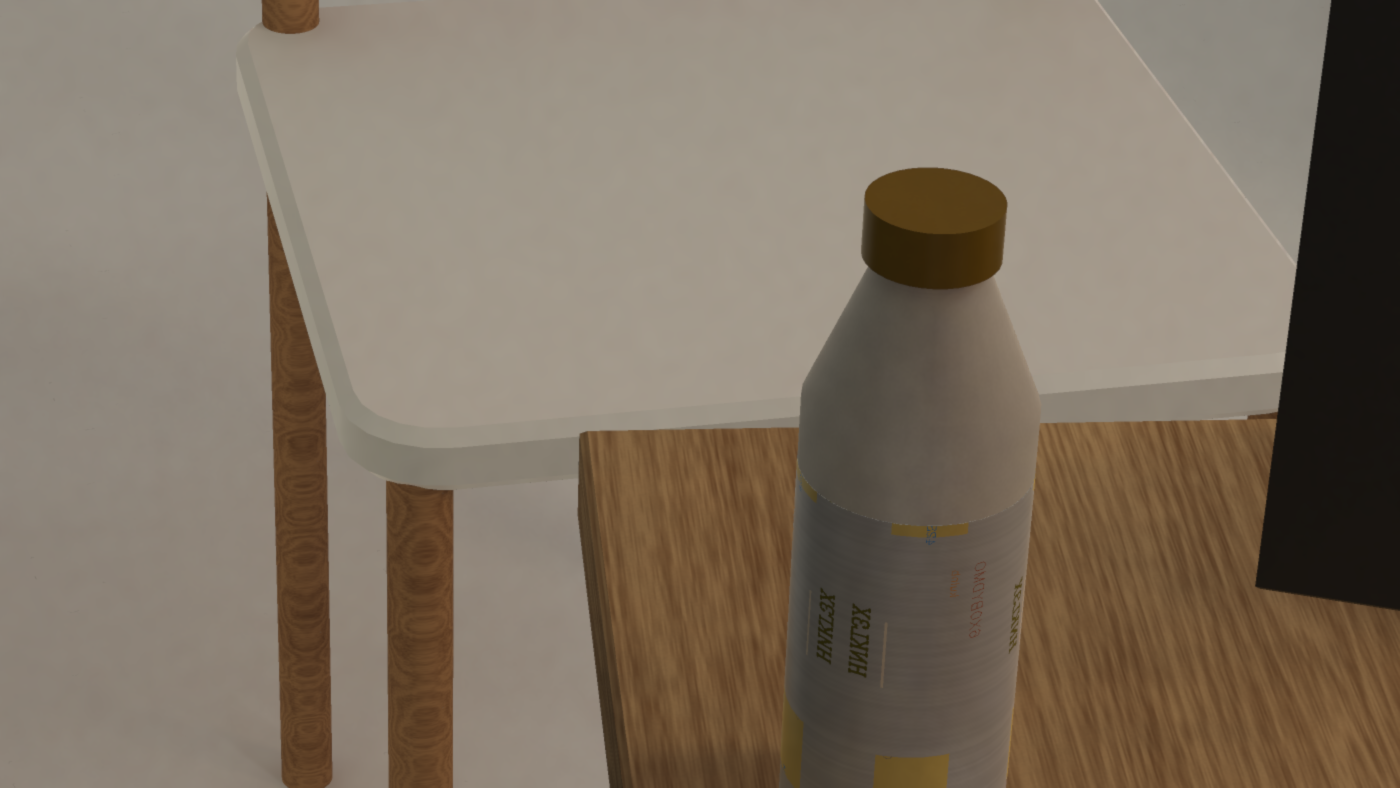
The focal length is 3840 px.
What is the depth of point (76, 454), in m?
2.407
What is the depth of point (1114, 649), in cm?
94.4
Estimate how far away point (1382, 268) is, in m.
0.740
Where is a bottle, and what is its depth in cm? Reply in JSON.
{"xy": [912, 506], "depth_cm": 81.1}
